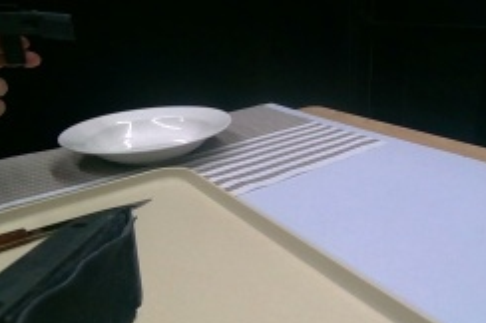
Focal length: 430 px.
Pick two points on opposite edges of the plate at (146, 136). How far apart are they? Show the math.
Real span ≈ 19.4 cm
Edges: (60, 144), (223, 128)
Span in the image = sqrt((223 - 60)^2 + (144 - 128)^2) = 164 px
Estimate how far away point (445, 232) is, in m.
0.355
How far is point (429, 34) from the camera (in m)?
1.168
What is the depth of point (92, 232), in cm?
7.8
